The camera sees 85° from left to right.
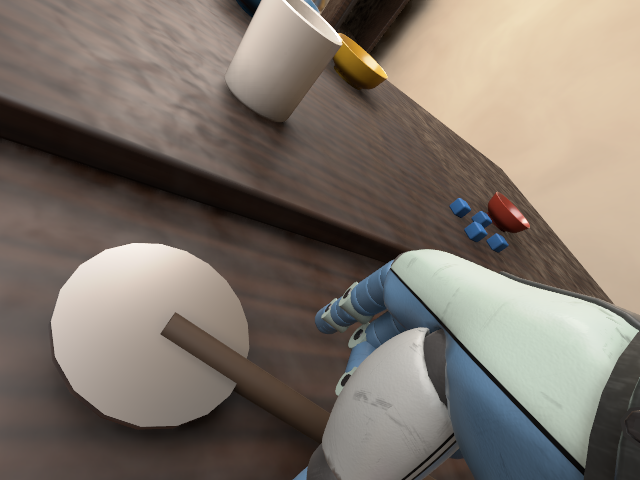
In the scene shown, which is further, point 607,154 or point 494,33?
point 494,33

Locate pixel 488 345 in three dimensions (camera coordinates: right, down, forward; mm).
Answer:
(29, 18, 61)

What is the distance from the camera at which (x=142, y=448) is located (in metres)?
0.151

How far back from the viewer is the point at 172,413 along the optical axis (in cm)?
14.5

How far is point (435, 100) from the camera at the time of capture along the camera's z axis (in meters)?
1.896

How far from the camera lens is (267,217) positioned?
0.289 m

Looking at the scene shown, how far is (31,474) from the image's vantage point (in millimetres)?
126

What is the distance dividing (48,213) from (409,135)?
0.663m

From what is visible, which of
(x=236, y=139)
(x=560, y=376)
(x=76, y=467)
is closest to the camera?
(x=560, y=376)

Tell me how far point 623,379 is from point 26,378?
0.188 metres

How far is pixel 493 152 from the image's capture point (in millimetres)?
1545

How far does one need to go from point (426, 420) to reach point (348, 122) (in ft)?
1.641

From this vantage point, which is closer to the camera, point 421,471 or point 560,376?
point 560,376

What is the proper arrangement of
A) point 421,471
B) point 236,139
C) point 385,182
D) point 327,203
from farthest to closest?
point 385,182 > point 327,203 > point 236,139 > point 421,471

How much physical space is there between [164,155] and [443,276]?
204mm

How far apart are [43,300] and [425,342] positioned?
0.569 ft

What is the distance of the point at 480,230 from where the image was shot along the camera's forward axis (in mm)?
520

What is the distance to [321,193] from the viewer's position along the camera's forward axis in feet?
1.083

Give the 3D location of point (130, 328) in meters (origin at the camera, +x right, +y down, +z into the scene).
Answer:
(-0.082, 0.038, 0.153)

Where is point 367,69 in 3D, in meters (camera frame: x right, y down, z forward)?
(0.086, -0.307, 0.634)

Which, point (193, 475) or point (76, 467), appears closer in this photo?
point (76, 467)

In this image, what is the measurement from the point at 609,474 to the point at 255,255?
0.800 ft

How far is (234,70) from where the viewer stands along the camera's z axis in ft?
1.090
